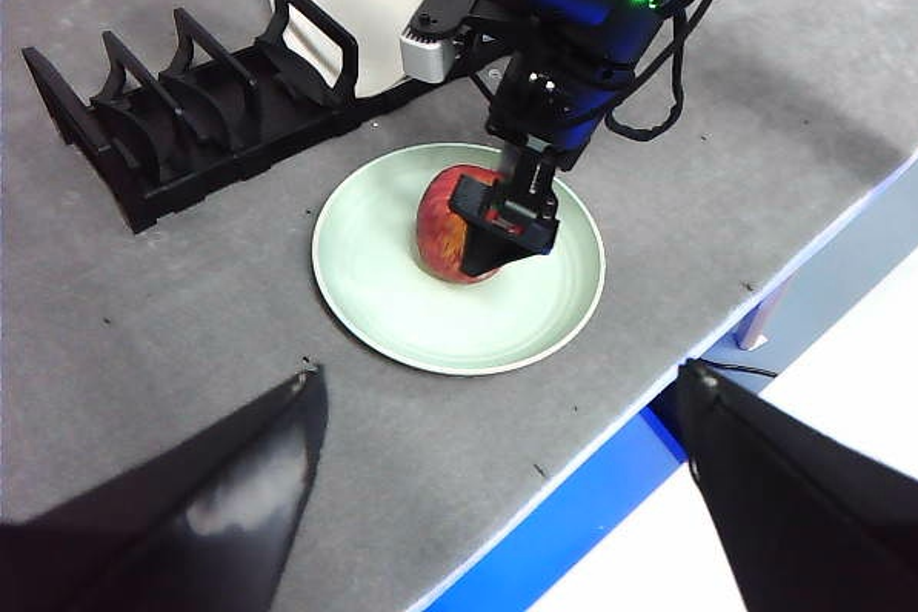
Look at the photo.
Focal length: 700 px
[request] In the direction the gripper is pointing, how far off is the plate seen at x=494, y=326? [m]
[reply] around 0.302 meters
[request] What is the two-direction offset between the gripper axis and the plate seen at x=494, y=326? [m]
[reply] 0.006 meters to the left and 0.143 meters down
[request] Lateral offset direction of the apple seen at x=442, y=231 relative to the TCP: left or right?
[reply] left
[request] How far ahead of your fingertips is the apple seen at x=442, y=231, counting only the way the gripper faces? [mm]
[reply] around 302 millimeters
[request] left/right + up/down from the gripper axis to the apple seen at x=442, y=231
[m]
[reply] 0.039 meters to the left and 0.076 meters down
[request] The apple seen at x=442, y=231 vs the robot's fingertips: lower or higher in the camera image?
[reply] higher
